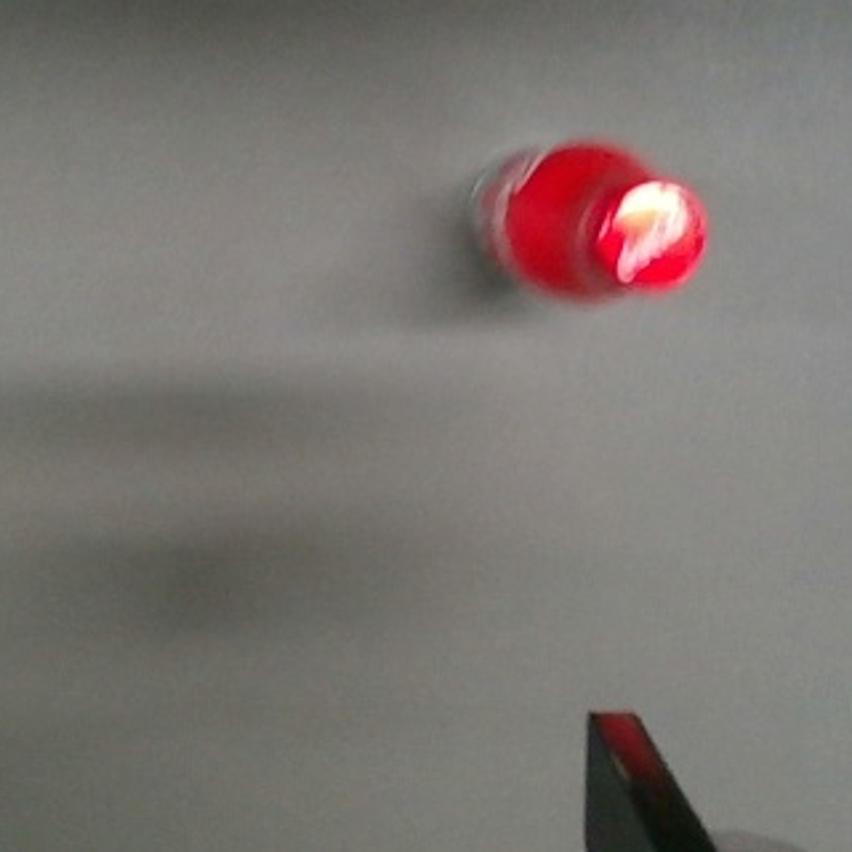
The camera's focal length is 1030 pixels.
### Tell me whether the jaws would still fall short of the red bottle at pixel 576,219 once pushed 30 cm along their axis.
No.

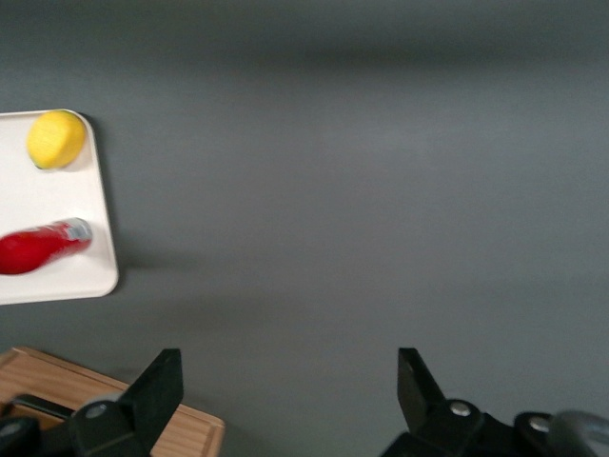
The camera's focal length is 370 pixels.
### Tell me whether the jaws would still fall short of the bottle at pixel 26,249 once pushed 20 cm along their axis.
Yes.

